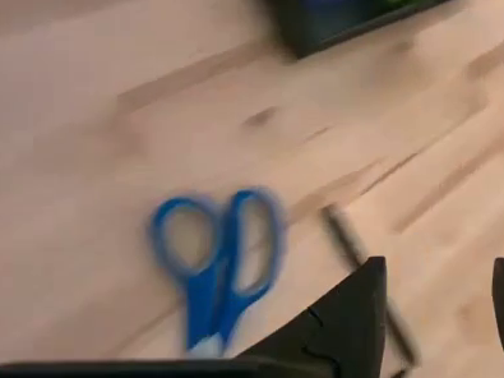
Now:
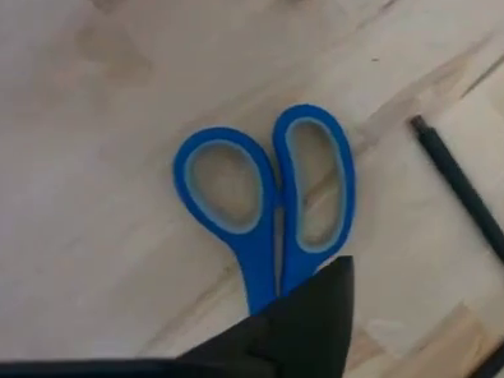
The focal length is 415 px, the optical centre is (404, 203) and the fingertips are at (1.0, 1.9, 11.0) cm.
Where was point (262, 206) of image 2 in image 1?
[212, 255]
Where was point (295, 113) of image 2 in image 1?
[247, 193]
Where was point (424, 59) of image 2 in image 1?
[334, 170]
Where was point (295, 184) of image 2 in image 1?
[239, 243]
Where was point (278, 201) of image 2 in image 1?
[225, 253]
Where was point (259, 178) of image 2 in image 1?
[212, 236]
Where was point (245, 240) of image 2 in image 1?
[194, 280]
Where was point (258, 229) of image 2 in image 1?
[206, 272]
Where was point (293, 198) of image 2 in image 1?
[236, 252]
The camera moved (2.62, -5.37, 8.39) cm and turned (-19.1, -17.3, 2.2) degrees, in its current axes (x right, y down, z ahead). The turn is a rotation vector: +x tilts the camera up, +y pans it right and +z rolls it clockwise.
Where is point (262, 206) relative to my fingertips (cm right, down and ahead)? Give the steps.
In image 1: (212, 255)
Lens distortion: small
With the camera's turn undone = (212, 255) rotated by (19.1, 17.3, -2.2) degrees = (348, 120)
Disparity in x = 348 - 262 = 86 px
Pixels from centre = 348 - 404 = -56 px
Depth = (focal length * move right - pixels from centre * move ahead) / disparity = (415 * 2.62 - (-56) * 8.39) / 86 = (1087.3 - (-469.84)) / 86 = 1557.14 / 86 = 18.1 cm
Right of the camera = (x - centre x) * depth / focal length = (262 - 404) * 18.1 / 415 = -6.2 cm
Down from the camera = (y - centre y) * depth / focal length = (206 - 203) * 18.1 / 415 = 0.1 cm
From the fingertips = (right, down, depth) - fingertips = (-6.2, 0.1, 18.1) - (1.0, 1.9, 11.0) = (-7.2, -1.8, 7.1) cm
Between the fingers? no
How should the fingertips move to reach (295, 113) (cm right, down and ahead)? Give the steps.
In image 1: (247, 193)
Lens distortion: small
With the camera's turn undone = (247, 193) rotated by (19.1, 17.3, -2.2) degrees = (372, 56)
Disparity in x = 372 - 295 = 77 px
Pixels from centre = 372 - 404 = -32 px
Depth = (focal length * move right - pixels from centre * move ahead) / disparity = (415 * 2.62 - (-32) * 8.39) / 77 = (1087.3 - (-268.48)) / 77 = 1355.78 / 77 = 17.6 cm
Right of the camera = (x - centre x) * depth / focal length = (295 - 404) * 17.6 / 415 = -4.6 cm
Down from the camera = (y - centre y) * depth / focal length = (113 - 203) * 17.6 / 415 = -3.8 cm
From the fingertips = (right, down, depth) - fingertips = (-4.6, -3.8, 17.6) - (1.0, 1.9, 11.0) = (-5.6, -5.7, 6.6) cm
Between the fingers? no
